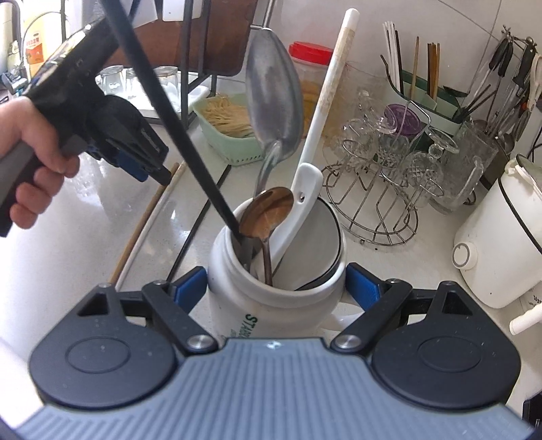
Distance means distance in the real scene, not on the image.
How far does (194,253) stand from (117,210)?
0.395ft

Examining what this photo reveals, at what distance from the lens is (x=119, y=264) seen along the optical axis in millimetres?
222

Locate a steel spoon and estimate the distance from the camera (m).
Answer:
(274, 101), 0.097 m

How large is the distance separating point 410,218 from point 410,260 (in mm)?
79

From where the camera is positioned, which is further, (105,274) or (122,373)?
(105,274)

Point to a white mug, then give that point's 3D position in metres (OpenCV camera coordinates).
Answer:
(274, 298), at (0.000, 0.040, 0.107)

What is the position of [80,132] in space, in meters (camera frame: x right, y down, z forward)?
(-0.155, -0.061, 0.150)

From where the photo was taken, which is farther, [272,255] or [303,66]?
[303,66]

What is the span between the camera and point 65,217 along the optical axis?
243 mm

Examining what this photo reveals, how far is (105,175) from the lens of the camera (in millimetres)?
304

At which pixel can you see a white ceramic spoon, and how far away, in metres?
(301, 202), 0.122 metres

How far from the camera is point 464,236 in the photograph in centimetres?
29.8

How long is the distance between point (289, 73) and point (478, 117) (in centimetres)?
53.1

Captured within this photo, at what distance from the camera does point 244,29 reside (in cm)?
35.6

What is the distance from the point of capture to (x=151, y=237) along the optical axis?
256 millimetres

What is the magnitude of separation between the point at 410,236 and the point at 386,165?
4.43 inches

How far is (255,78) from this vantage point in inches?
3.85

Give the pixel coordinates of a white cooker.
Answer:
[501, 244]

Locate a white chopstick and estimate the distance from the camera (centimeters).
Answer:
(332, 84), 13.3 centimeters

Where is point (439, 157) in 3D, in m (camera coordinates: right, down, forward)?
(0.231, -0.073, 0.292)

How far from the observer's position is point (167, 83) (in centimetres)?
39.2

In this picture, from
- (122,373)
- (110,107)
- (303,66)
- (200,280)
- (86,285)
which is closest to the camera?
(122,373)

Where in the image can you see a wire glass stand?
[382,189]
